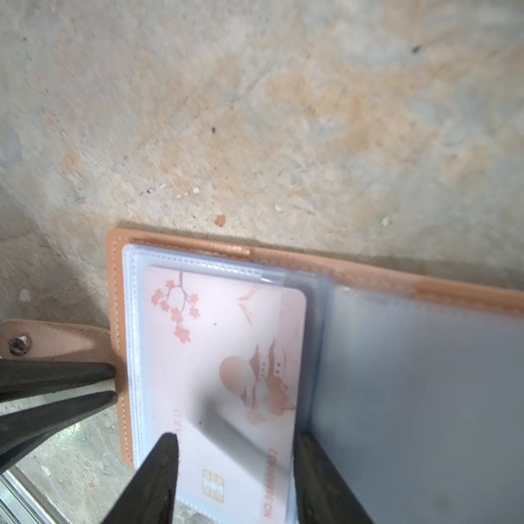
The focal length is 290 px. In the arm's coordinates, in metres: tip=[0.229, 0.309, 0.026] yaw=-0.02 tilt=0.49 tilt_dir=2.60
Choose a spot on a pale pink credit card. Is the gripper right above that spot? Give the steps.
Pale pink credit card: pixel (223, 328)
Spot straight below the gripper: (243, 430)
Error right in the image ≈ -0.008 m
Error up in the image ≈ 0.034 m
Image right, in the arm's axes = (cos(yaw), sin(yaw)) = (cos(-0.02), sin(-0.02)) = (1.000, -0.020)
Image up, in the arm's axes = (-sin(yaw), cos(yaw)) = (0.020, 1.000)
Move = error right * image right + error up * image up = -0.008 * (1.000, -0.020) + 0.034 * (0.020, 1.000) = (-0.007, 0.034) m
Goal = tip + move = (0.229, 0.309) + (-0.007, 0.034) = (0.222, 0.343) m
Length of the move = sqrt((-0.007)^2 + 0.034^2) = 0.035 m
Lined up (within 0.02 m)? 0.035 >= 0.02, so no
